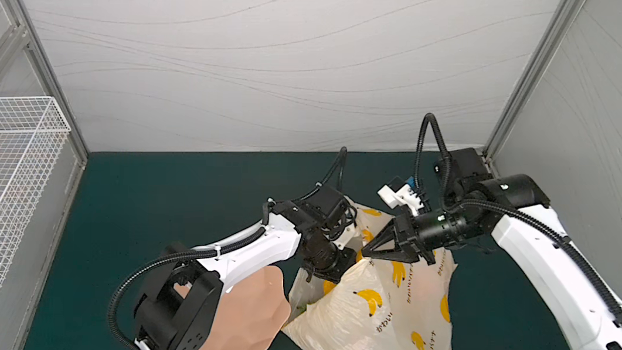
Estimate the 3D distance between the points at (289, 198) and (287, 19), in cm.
45.6
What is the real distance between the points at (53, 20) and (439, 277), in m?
1.007
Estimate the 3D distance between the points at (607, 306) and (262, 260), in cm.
40.2
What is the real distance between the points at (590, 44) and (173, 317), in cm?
100.6
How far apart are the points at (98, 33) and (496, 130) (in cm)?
107.9
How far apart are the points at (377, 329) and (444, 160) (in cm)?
29.8
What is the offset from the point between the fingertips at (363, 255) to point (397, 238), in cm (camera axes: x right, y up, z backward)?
3.5, 3.8, 7.5
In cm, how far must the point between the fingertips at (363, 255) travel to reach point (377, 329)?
12.4
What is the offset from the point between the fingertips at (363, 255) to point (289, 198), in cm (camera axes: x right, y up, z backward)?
-12.5, 9.6, -1.7
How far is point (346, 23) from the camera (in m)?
0.969
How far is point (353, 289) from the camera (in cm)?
71.9
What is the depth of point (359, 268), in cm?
70.8
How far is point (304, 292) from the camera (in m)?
0.944
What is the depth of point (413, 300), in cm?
82.9
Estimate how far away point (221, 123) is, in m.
1.209
